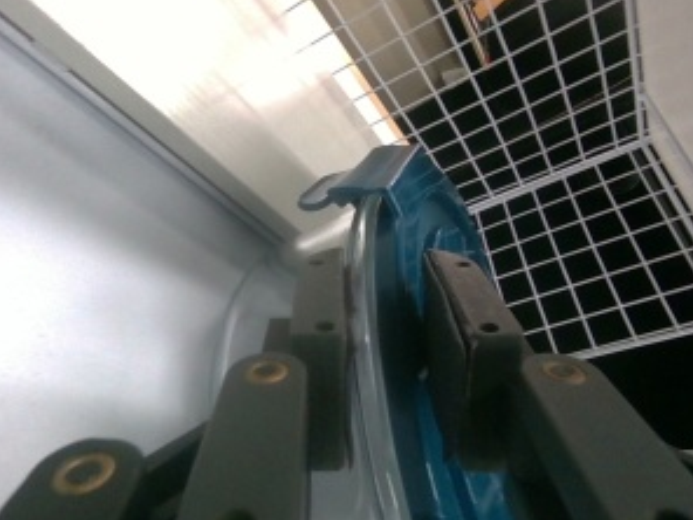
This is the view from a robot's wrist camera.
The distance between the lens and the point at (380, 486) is 81 mm.
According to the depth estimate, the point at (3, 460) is 98 mm from the camera.
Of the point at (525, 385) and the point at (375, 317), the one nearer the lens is the point at (525, 385).
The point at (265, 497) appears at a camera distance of 49 mm.
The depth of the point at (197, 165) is 171 mm.
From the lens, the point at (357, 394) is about 84 mm away.
